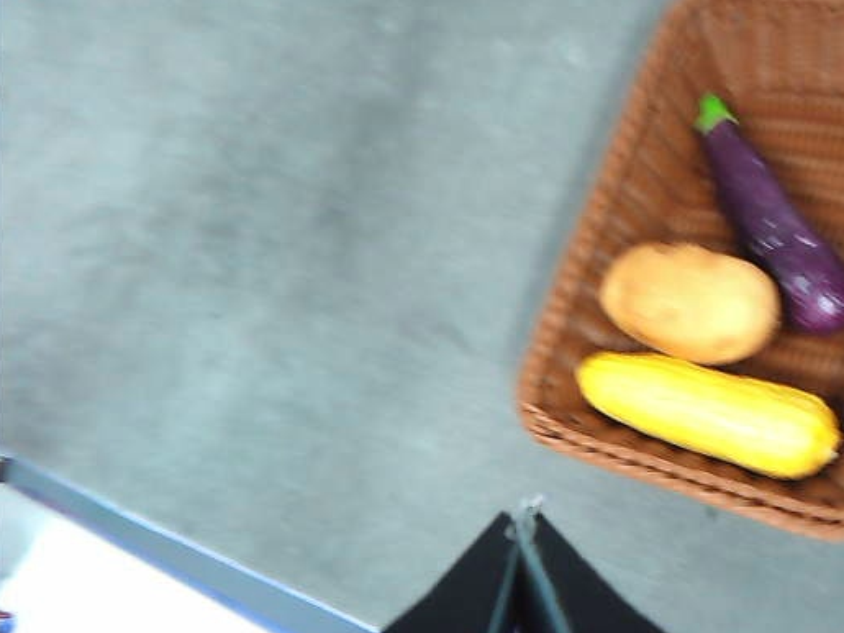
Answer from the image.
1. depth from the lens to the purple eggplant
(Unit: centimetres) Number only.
38.1
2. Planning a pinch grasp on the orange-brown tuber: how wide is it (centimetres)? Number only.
5.7
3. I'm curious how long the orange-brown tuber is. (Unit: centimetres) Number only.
9.3
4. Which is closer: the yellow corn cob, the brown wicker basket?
yellow corn cob
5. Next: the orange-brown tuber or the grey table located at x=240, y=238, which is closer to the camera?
orange-brown tuber
